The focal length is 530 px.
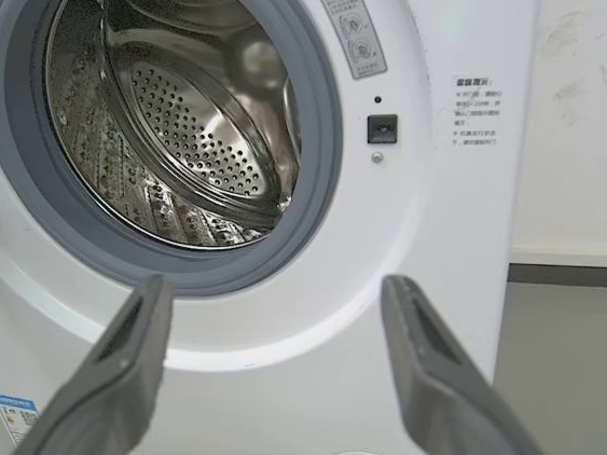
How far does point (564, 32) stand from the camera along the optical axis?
2.872ft

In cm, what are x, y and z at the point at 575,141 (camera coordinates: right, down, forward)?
(45.6, -14.4, 93.9)

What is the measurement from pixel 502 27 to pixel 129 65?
63.3 cm

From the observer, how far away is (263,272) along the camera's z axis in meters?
0.498

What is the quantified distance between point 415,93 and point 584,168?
684mm

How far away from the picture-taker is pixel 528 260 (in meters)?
1.032

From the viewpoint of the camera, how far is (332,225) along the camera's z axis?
0.465 metres

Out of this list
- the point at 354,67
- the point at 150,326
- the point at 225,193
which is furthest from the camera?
the point at 225,193

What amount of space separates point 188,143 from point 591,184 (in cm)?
69.5

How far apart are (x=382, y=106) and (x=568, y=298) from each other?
30.75 inches

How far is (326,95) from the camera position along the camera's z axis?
414 mm

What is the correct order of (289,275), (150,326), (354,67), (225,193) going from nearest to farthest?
(150,326) → (354,67) → (289,275) → (225,193)

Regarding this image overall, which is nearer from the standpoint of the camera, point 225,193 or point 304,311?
point 304,311

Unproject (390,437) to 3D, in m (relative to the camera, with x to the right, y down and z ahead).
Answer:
(0.087, 0.212, 0.533)

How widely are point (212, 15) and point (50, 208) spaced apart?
0.399 m

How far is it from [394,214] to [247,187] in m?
0.465

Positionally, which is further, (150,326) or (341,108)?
(341,108)

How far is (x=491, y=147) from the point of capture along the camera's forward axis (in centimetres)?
38.7

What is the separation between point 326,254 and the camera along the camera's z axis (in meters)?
0.478

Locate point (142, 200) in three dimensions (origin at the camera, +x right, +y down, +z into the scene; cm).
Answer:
(-23.1, -4.0, 75.0)

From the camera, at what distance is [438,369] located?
86 millimetres

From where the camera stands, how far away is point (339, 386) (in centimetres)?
51.8

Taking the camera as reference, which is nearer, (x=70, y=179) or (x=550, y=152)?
(x=70, y=179)
